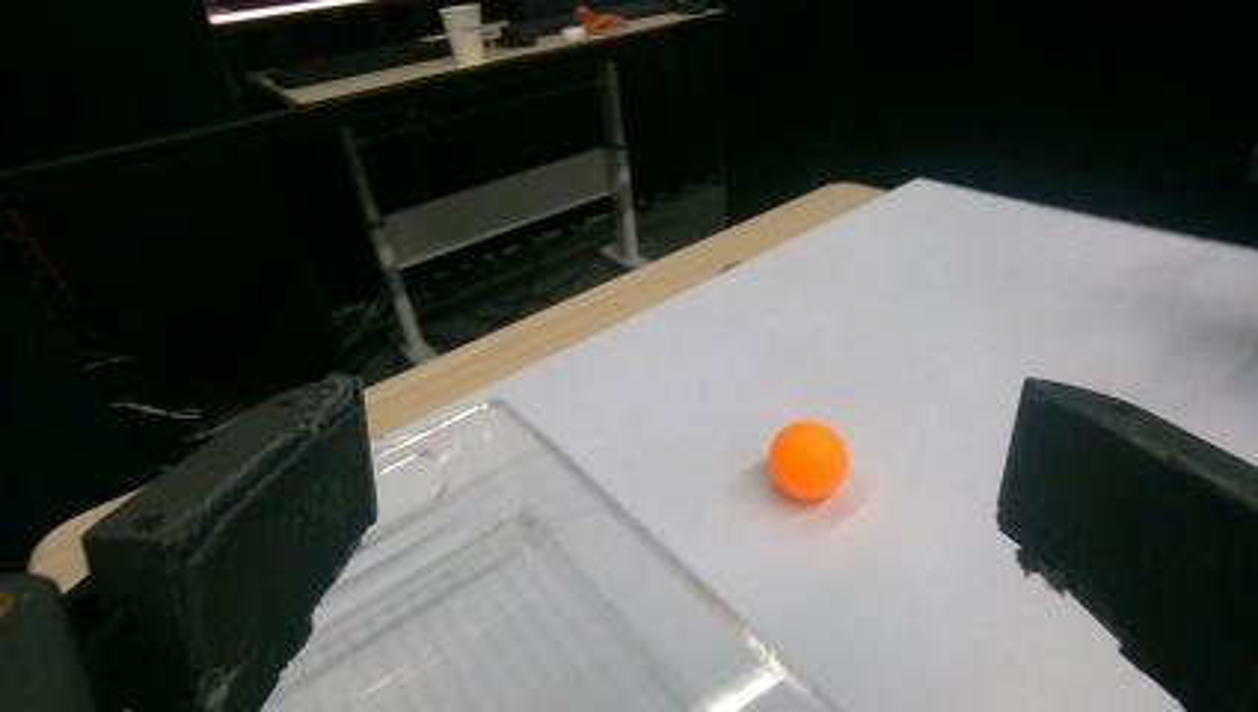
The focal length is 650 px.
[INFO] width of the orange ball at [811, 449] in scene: 3.9 cm
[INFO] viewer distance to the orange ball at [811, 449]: 32.2 cm
